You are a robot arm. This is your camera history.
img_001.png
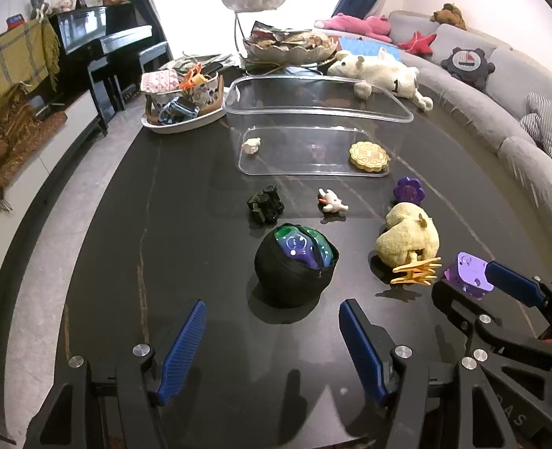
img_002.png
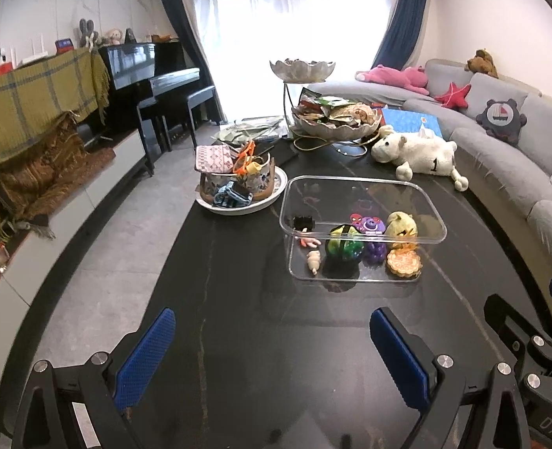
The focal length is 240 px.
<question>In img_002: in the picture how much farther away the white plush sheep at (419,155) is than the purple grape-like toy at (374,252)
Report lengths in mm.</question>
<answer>201</answer>
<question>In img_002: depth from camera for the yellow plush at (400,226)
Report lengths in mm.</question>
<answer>352</answer>
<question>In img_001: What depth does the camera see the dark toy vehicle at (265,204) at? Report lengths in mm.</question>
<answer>245</answer>
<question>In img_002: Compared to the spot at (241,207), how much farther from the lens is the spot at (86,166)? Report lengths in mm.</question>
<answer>532</answer>
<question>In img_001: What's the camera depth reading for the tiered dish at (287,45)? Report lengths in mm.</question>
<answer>510</answer>
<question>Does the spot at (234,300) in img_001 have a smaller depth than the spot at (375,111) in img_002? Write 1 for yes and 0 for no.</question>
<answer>1</answer>
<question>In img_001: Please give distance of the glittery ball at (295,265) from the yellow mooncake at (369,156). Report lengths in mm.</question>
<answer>203</answer>
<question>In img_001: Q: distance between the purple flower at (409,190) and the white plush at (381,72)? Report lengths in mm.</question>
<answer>453</answer>
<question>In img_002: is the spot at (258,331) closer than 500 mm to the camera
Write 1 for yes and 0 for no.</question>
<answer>1</answer>
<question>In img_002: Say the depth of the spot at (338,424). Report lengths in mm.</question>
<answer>189</answer>
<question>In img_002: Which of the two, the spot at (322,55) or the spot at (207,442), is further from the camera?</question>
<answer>spot at (322,55)</answer>
